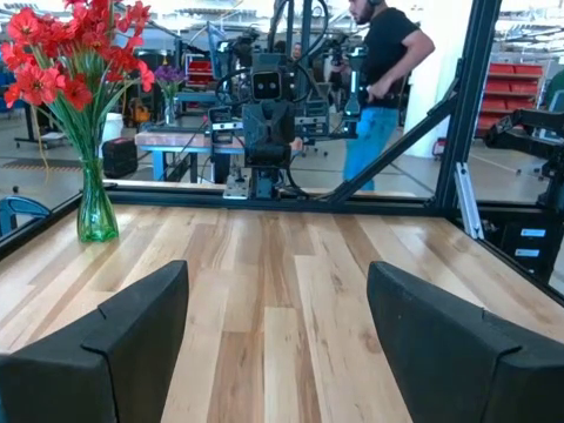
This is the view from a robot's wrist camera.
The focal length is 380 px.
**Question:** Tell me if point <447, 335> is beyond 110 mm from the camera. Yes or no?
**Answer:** no

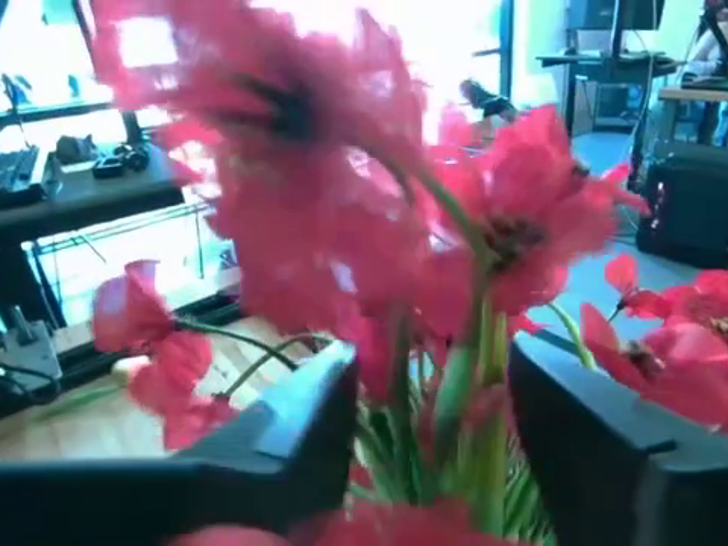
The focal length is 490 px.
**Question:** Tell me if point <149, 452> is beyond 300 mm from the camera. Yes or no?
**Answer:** yes

